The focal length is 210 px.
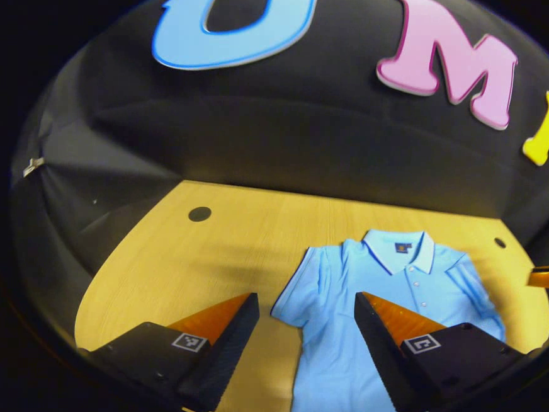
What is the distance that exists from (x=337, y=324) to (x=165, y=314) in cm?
24.8

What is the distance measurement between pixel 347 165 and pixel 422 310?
346 mm

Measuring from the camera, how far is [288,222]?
42.5 centimetres

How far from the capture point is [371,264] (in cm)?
31.3

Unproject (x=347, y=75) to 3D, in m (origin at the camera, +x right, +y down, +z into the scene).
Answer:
(0.100, -0.233, 0.239)

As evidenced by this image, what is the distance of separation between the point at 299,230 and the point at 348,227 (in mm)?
107

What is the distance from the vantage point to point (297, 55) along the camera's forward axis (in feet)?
0.748

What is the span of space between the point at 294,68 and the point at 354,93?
0.107m

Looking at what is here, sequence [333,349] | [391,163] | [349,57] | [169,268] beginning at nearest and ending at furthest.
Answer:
[333,349], [349,57], [169,268], [391,163]

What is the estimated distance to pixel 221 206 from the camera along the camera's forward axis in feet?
1.519

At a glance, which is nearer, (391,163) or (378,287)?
(378,287)

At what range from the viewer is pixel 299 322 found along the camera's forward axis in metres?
0.225

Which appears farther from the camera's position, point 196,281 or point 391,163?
point 391,163

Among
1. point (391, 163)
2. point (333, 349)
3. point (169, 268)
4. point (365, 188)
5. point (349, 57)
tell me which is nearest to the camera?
point (333, 349)

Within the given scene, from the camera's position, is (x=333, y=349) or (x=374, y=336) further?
(x=333, y=349)

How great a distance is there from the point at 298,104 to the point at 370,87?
125mm

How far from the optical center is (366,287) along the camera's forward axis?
27.1cm

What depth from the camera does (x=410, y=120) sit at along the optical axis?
268 mm

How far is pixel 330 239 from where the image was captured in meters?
0.379

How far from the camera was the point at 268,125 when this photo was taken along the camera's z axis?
35.1 centimetres

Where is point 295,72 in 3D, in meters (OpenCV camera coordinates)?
(0.020, -0.237, 0.254)

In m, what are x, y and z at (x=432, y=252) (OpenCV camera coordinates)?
(0.320, 0.113, 0.318)

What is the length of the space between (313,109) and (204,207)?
1.080ft
